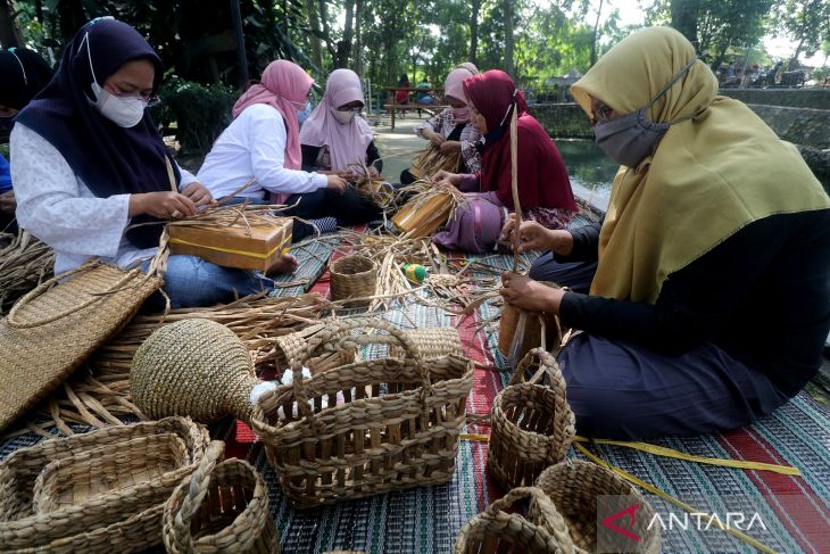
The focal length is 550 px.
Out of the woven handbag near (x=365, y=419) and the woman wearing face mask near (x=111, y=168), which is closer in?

The woven handbag

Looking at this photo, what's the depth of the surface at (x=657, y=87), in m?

1.03 m

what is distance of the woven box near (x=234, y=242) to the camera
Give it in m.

1.31 m

